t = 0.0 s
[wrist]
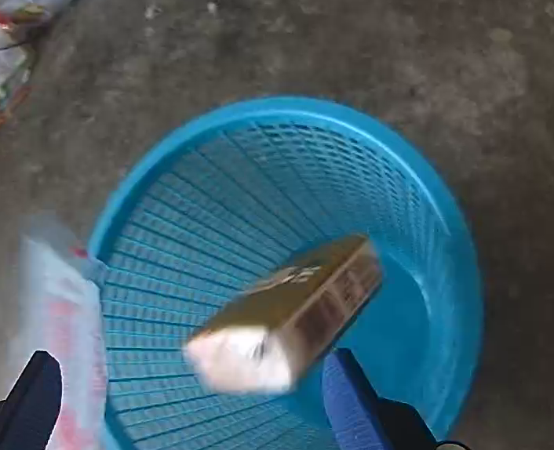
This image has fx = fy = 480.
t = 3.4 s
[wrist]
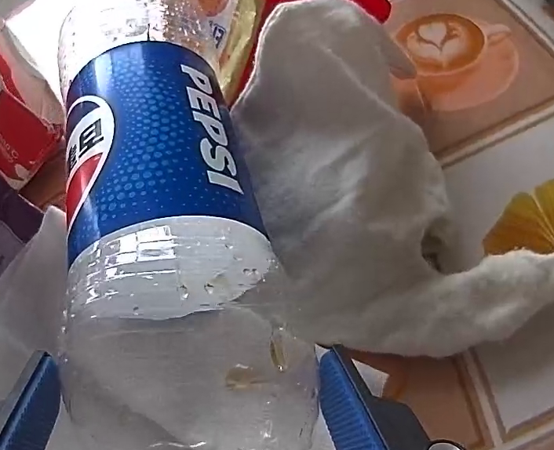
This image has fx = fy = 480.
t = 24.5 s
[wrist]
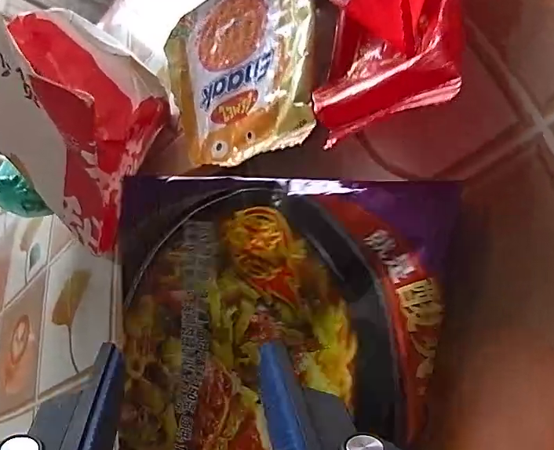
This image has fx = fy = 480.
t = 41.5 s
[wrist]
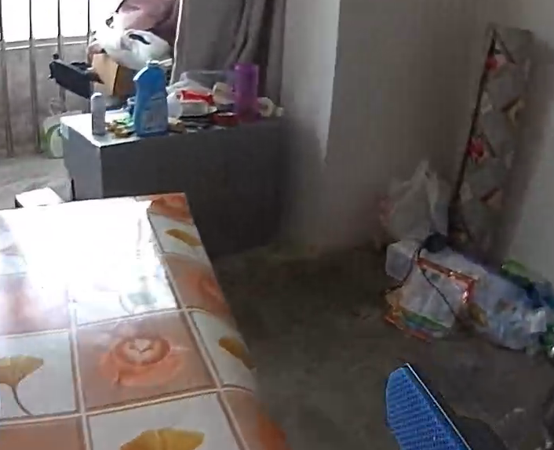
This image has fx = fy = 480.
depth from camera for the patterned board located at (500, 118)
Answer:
128.7 centimeters
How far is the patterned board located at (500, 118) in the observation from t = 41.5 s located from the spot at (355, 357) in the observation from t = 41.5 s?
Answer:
80.8 centimeters
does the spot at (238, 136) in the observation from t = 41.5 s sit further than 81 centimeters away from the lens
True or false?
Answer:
True
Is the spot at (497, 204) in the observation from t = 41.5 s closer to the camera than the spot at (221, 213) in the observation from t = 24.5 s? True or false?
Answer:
False
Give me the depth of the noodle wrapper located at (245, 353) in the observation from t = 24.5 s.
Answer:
12.7 centimeters
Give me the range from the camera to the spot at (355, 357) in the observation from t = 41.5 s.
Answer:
105.1 centimeters
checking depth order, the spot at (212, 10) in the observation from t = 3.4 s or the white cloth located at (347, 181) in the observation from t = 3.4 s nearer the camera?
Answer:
The white cloth located at (347, 181) in the observation from t = 3.4 s
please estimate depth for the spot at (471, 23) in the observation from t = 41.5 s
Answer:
142.7 centimeters
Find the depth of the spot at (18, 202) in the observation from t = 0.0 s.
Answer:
67.5 centimeters
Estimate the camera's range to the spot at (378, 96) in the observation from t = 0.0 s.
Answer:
45.9 centimeters
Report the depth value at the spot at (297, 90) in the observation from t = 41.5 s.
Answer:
141.2 centimeters
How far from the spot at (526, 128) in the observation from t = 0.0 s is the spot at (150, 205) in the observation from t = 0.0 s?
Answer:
33.0 centimeters
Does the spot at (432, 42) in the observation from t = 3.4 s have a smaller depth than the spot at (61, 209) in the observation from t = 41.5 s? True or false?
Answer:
True
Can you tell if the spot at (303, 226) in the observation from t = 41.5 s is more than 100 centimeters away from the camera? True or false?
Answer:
True
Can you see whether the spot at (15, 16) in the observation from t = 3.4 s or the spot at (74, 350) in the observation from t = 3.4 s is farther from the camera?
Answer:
The spot at (15, 16) in the observation from t = 3.4 s
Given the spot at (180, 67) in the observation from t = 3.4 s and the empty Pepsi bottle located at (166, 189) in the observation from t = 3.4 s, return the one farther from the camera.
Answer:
The spot at (180, 67) in the observation from t = 3.4 s
